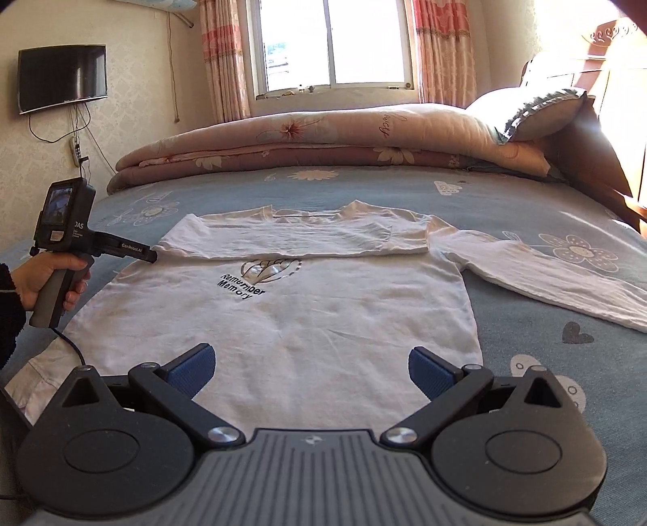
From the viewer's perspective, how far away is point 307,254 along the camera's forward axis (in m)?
0.391

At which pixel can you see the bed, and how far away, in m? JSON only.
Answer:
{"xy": [526, 202], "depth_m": 0.551}

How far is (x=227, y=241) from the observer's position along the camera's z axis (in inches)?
18.76

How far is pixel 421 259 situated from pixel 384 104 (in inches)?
92.93

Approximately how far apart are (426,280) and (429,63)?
91.50 inches

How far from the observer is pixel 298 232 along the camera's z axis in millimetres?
475

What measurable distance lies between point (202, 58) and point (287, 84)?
91.6cm

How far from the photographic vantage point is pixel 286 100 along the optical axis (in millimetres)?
2362

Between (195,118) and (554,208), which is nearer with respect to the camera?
(554,208)

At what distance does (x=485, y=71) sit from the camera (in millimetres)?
1737

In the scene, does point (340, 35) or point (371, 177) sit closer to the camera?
point (371, 177)

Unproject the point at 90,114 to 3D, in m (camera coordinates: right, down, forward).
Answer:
(-1.543, -1.133, 1.417)

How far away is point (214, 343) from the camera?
0.260 meters

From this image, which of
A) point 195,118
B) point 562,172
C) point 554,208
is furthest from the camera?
point 195,118

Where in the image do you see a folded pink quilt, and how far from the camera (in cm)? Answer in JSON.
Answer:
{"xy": [324, 138], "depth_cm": 96.2}

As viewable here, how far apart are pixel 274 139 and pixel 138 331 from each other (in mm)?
922

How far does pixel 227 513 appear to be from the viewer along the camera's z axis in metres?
0.036

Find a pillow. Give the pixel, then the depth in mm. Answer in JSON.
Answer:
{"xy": [542, 111], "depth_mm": 644}

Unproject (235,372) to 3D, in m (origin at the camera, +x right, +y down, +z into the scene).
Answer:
(-0.063, 0.076, 0.230)

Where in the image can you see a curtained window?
(330, 45)

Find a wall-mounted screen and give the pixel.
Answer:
(63, 77)

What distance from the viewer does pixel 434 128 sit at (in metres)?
0.832

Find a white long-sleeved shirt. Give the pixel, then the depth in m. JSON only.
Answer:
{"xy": [307, 324], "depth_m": 0.276}
